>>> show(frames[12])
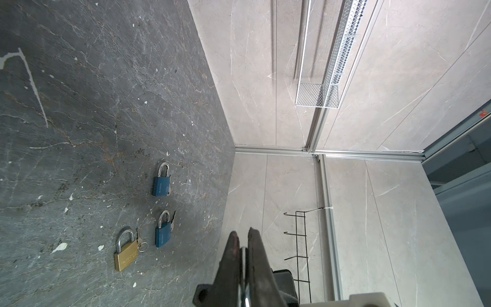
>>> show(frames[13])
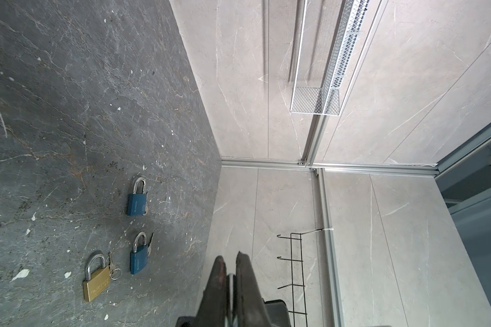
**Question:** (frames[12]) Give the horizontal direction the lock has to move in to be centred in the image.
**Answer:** Right.

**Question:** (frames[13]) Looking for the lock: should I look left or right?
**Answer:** Left.

